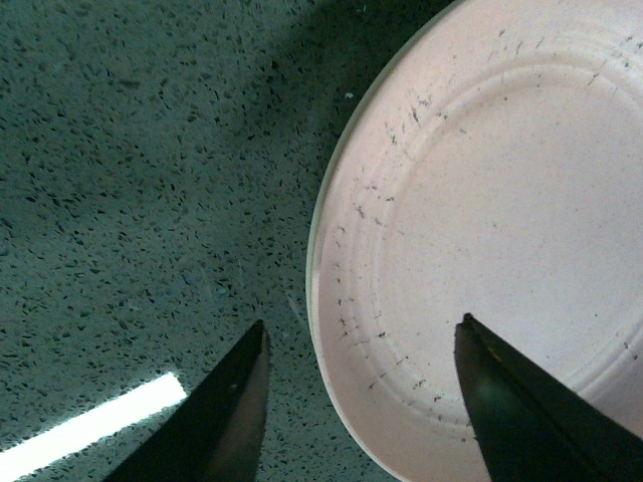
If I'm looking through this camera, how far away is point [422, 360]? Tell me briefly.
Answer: Roughly 18.4 centimeters.
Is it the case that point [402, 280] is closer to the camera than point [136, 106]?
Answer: No.
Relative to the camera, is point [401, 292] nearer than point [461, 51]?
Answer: No.
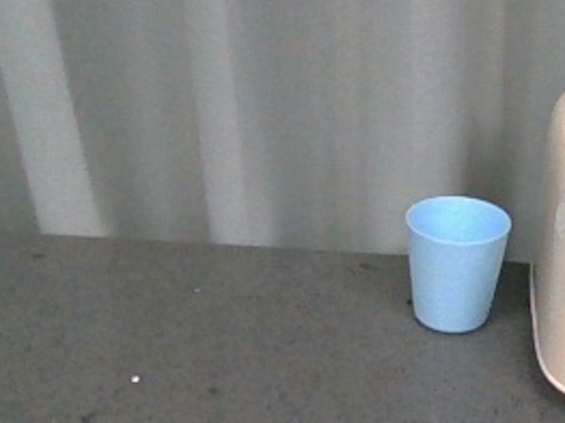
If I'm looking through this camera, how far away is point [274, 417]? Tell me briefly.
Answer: Roughly 56.6 centimeters.
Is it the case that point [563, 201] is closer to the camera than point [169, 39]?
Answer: Yes.
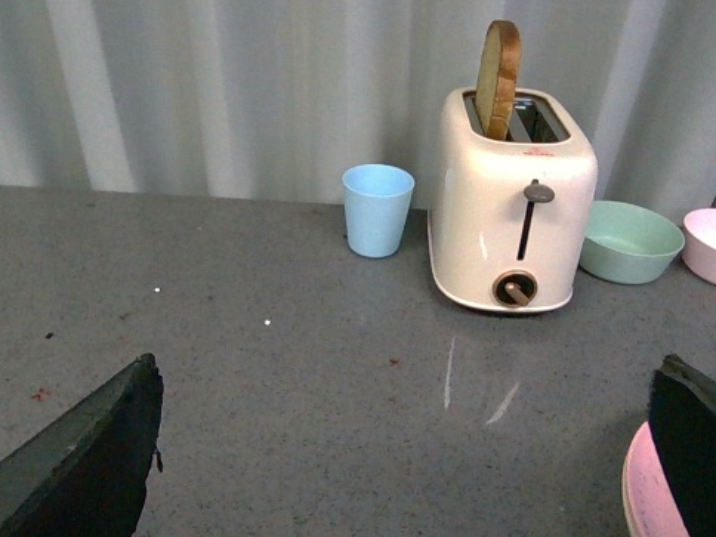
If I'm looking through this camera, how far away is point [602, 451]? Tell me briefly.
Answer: Roughly 44.9 centimeters.
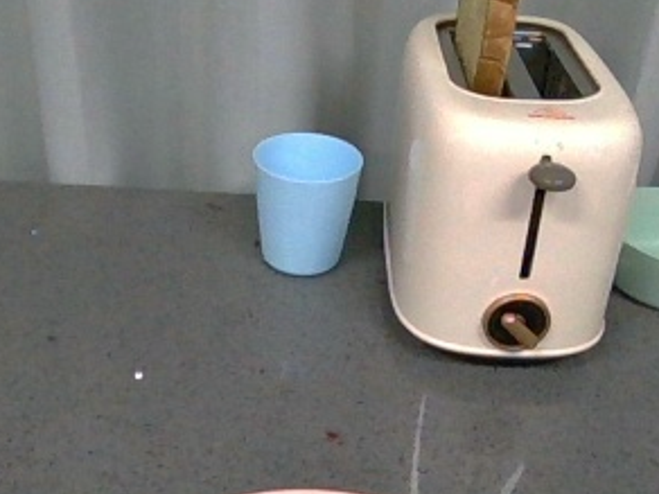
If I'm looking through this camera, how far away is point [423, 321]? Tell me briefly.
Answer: Roughly 57.8 centimeters.
